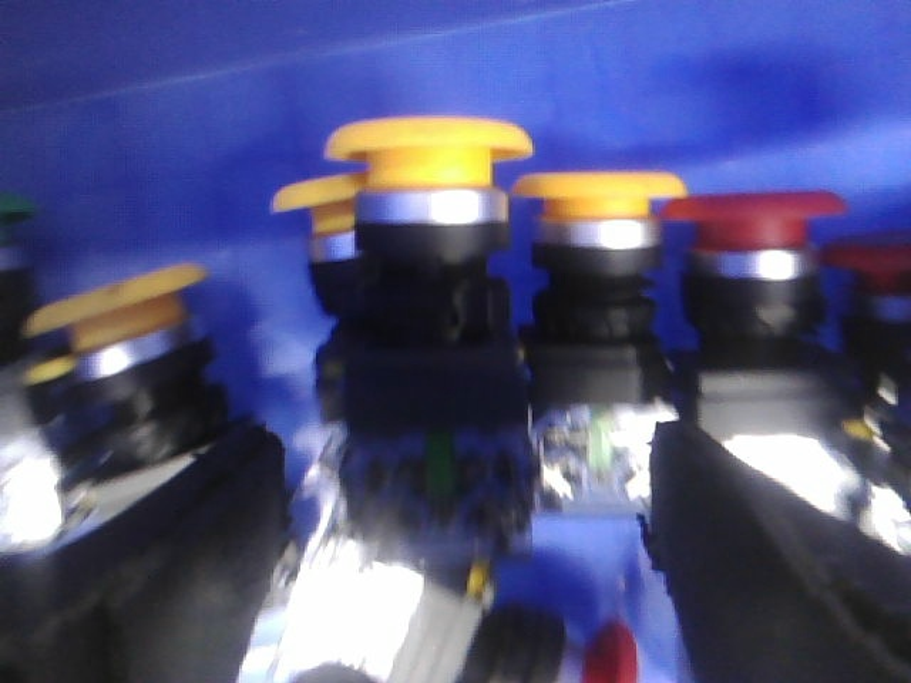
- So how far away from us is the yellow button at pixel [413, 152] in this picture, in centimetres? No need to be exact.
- approx. 13 centimetres
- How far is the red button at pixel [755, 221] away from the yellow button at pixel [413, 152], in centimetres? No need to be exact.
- approx. 7 centimetres
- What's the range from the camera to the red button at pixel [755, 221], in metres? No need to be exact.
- approx. 0.14 metres
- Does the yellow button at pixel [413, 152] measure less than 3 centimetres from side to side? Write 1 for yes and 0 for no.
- 1
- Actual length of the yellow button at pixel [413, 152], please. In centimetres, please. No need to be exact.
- approx. 4 centimetres
